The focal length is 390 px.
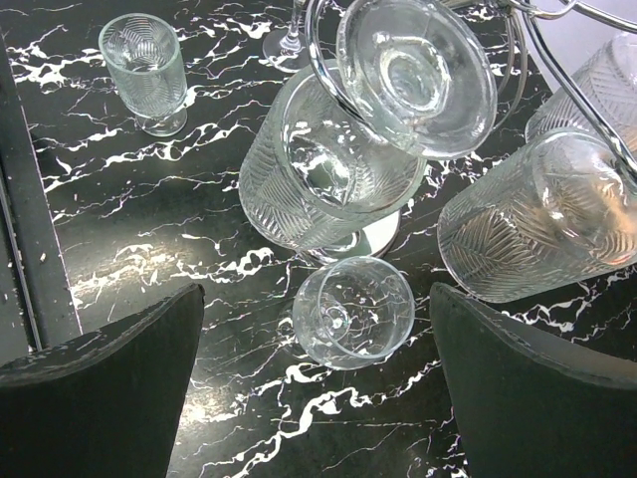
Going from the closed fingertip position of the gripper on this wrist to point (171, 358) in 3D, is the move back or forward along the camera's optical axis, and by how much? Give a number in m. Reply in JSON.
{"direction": "back", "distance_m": 0.034}

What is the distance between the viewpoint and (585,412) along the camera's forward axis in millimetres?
62

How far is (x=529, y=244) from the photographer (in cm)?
17.0

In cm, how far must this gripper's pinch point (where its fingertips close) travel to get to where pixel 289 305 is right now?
28.2

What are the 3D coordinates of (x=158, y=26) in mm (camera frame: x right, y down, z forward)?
(-154, -204, 364)

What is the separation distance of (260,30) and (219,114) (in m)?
0.144

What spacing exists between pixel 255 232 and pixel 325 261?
86 millimetres

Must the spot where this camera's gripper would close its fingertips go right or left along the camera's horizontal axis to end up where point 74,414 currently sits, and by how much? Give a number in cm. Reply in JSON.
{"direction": "left", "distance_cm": 4.4}

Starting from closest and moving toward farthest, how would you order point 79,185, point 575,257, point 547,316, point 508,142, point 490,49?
point 575,257
point 79,185
point 547,316
point 508,142
point 490,49

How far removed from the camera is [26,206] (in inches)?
15.80

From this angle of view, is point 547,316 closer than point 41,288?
No

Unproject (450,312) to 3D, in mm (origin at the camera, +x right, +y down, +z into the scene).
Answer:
(41, 22, 125)

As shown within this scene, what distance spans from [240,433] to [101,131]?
359 mm

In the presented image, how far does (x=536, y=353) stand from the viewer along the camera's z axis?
0.081 metres

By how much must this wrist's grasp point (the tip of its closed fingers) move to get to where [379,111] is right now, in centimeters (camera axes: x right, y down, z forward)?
(1.8, -5.8, -3.6)

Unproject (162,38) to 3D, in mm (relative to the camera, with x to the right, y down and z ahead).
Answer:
(-153, -196, 370)

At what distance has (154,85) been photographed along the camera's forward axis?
14.18 inches

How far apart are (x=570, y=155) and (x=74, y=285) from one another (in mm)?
424

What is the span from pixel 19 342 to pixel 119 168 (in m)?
0.196

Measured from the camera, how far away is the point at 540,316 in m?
0.486

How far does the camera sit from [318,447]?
39.0cm

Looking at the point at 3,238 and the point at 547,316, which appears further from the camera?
the point at 547,316

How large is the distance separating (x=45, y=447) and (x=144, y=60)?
0.404m

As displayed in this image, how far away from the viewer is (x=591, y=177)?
14.9 centimetres

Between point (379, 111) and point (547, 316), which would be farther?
point (547, 316)

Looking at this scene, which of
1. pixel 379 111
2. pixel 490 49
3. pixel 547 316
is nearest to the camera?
pixel 379 111

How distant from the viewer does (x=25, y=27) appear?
1.479ft
